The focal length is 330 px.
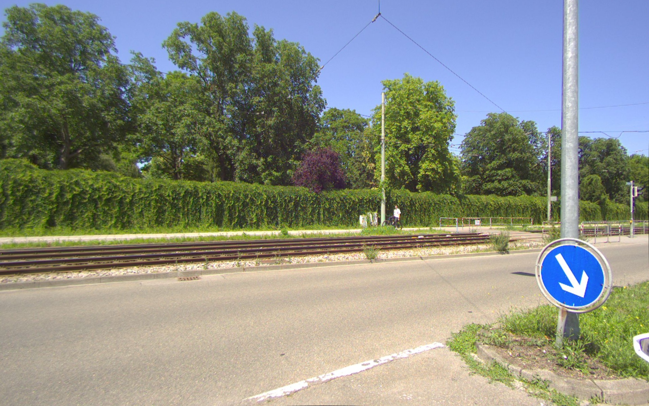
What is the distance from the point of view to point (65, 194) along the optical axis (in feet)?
53.8

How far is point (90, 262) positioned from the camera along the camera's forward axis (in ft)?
27.5

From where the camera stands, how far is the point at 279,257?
9.12m

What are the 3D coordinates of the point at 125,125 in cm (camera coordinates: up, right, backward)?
(582, -1526, -2523)

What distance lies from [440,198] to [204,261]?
86.1 ft

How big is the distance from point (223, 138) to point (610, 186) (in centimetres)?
6428

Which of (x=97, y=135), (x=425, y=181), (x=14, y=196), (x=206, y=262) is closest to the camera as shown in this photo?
(x=206, y=262)

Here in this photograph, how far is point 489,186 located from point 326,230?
1327 inches

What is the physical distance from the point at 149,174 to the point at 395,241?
17.0 meters

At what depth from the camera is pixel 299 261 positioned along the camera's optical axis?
9020 mm

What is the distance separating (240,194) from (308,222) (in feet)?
17.1

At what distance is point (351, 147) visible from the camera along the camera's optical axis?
46.0m

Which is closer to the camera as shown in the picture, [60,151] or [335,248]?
[335,248]

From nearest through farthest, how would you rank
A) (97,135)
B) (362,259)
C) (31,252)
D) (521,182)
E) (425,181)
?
1. (362,259)
2. (31,252)
3. (97,135)
4. (425,181)
5. (521,182)

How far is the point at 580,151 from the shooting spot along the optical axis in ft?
192

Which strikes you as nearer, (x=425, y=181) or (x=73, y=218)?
(x=73, y=218)

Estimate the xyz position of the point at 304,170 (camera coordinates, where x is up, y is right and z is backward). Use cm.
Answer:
(248, -168, -2473)

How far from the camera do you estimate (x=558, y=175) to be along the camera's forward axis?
4735 cm

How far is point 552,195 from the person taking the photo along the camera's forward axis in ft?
131

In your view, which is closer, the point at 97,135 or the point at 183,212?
the point at 183,212

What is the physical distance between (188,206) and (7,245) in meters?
8.42

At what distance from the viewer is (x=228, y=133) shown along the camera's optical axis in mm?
25785

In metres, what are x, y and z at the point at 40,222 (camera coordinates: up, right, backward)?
(-0.79, -13.68, -15.86)
